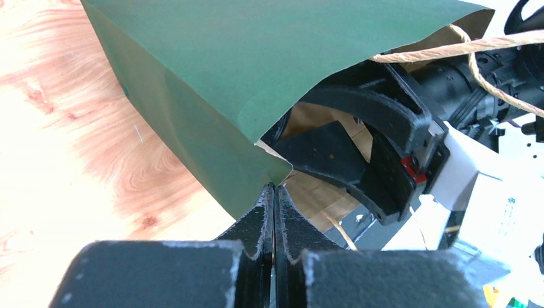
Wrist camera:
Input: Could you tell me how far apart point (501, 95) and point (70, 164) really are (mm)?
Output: 379mm.
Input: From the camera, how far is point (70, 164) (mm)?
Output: 292mm.
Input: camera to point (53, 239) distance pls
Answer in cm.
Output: 28cm.
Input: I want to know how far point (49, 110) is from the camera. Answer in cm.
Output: 29cm.
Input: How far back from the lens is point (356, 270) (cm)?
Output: 3cm.
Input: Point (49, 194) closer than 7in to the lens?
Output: No.
